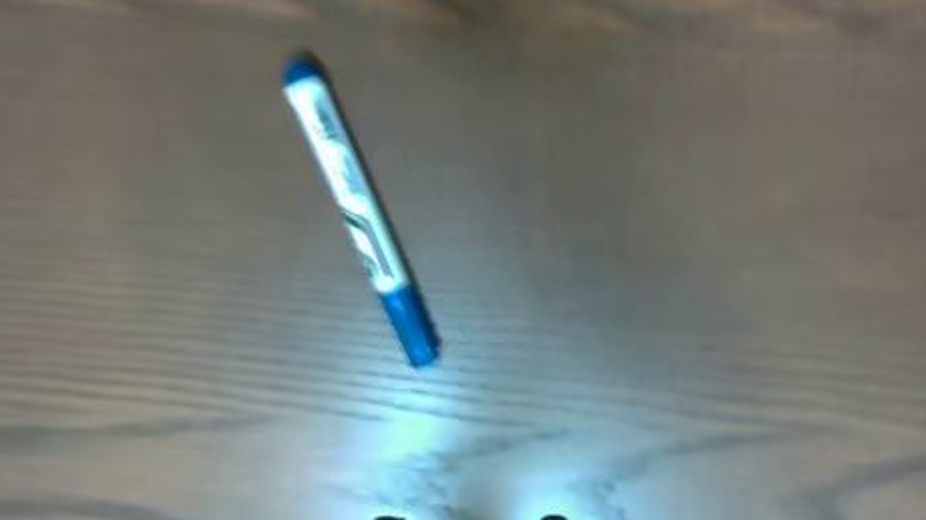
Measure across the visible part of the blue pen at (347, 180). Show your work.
Actual size ≈ 14.1 cm
Opposite edges: (294, 61), (429, 364)
Size in pixels = √((429 - 294)² + (364 - 61)²) = 332 px
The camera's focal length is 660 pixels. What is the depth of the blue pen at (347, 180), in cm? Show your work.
Distance from the camera = focal length × actual size / size in pixels = 660 × 14.1 / 332 = 28.0 cm
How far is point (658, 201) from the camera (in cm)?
29.2
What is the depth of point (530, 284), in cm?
30.2
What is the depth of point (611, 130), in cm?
28.5
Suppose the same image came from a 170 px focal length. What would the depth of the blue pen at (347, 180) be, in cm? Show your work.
Distance from the camera = focal length × actual size / size in pixels = 170 × 14.1 / 332 = 7.2 cm
